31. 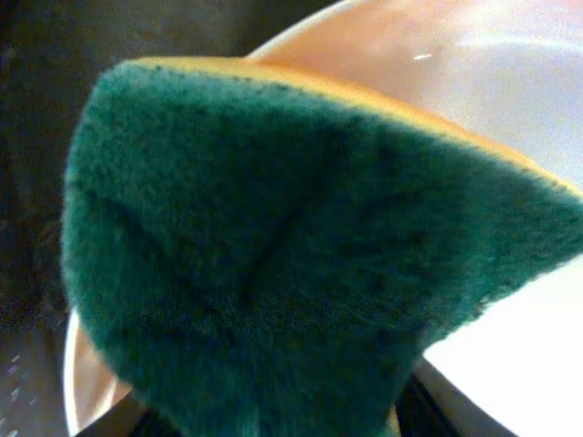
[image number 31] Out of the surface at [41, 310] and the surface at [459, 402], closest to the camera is the surface at [459, 402].
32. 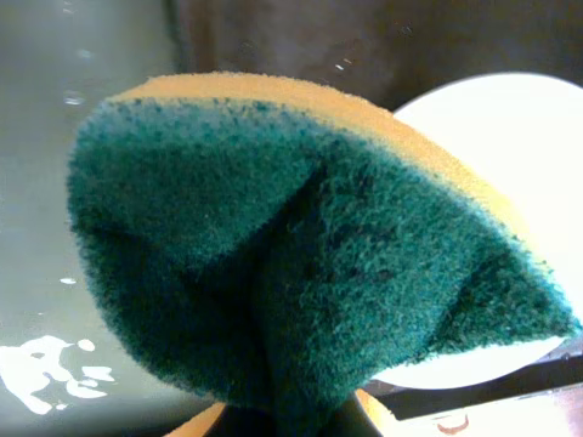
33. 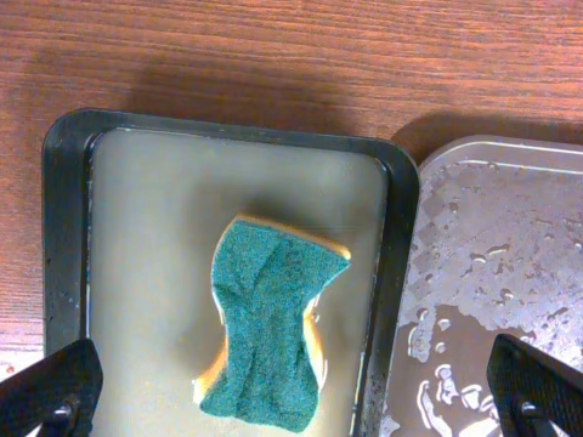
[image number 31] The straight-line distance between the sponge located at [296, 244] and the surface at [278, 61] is 41 mm.
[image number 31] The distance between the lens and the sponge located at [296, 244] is 74 mm.
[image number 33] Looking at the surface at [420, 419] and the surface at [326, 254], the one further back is the surface at [420, 419].
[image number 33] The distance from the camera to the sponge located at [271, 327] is 218 mm.
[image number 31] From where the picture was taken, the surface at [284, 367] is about 69 mm away.
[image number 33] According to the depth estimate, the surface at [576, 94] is 233 mm from the camera.
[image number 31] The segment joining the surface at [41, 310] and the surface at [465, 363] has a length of 117 mm.
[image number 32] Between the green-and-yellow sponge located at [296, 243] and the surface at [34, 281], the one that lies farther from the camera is the surface at [34, 281].
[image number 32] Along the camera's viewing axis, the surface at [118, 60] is 172 mm out.
